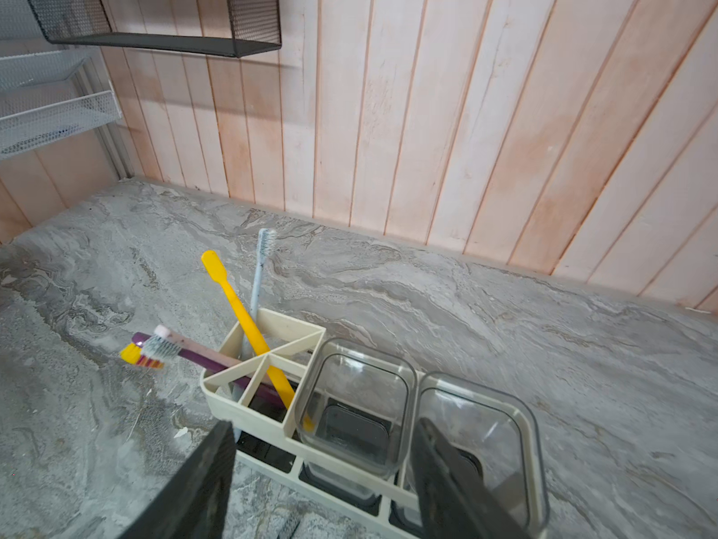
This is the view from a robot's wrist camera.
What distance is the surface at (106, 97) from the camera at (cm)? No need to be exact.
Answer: approx. 52 cm
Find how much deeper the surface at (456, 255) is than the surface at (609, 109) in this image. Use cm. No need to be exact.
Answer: approx. 14 cm
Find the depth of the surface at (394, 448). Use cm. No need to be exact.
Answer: approx. 21 cm
